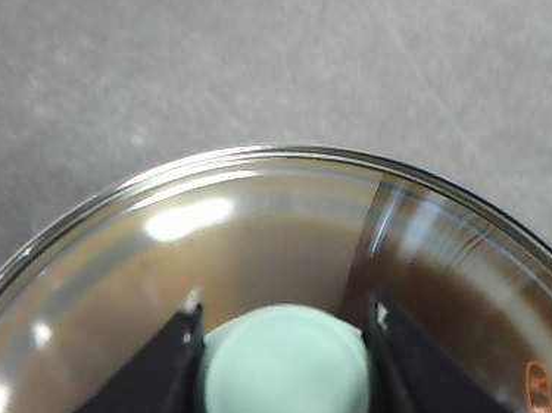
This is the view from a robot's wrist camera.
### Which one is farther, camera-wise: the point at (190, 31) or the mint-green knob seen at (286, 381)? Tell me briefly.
Probably the point at (190, 31).

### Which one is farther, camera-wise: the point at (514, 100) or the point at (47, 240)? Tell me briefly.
Probably the point at (514, 100).

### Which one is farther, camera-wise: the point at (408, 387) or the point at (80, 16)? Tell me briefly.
Probably the point at (80, 16).

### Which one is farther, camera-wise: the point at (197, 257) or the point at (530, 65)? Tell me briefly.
Probably the point at (530, 65).

